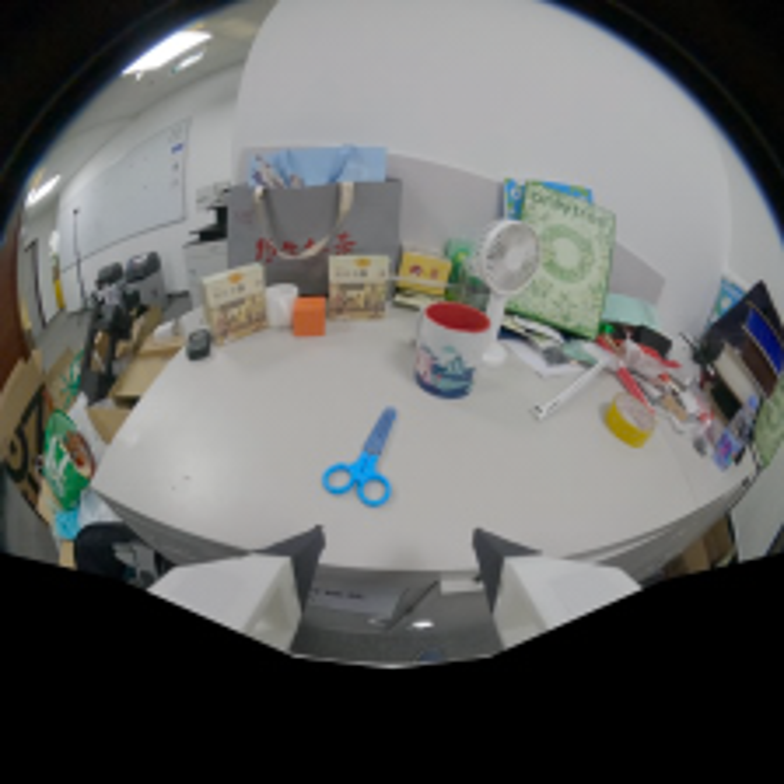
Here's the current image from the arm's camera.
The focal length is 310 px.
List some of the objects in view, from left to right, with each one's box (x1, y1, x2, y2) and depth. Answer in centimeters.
black computer mouse: [186, 329, 210, 360]; 40.0 cm
yellow box: [203, 262, 266, 346]; 40.6 cm
gray paper bag: [228, 182, 402, 298]; 44.7 cm
white mug: [266, 284, 298, 329]; 44.7 cm
orange cube: [290, 298, 326, 336]; 44.5 cm
blue scissors: [322, 406, 396, 508]; 27.9 cm
yellow box: [329, 256, 388, 318]; 47.4 cm
yellow box: [399, 252, 452, 298]; 54.0 cm
white mug: [413, 301, 490, 399]; 32.2 cm
white handheld fan: [472, 220, 539, 364]; 35.6 cm
green book: [508, 182, 616, 340]; 49.1 cm
yellow tape roll: [606, 392, 654, 448]; 32.3 cm

